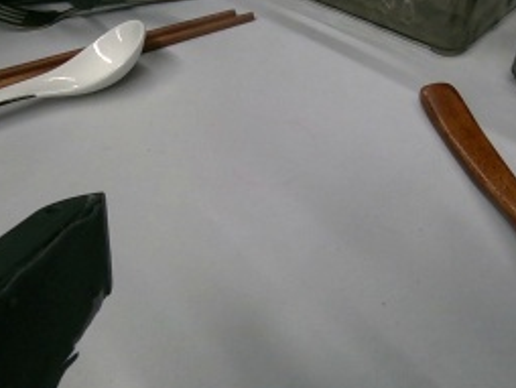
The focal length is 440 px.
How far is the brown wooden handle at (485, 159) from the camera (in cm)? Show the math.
Physical size: about 1.3 cm
Edges: (470, 171), (497, 152)
Size in pixels = sqrt((497 - 470)^2 + (171 - 152)^2) = 33 px
Distance = focal length * physical size / size in pixels = 440 * 1.3 / 33 = 17.3 cm
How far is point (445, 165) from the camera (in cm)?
17.6
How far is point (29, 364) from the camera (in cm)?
6.1
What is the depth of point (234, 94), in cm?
22.5
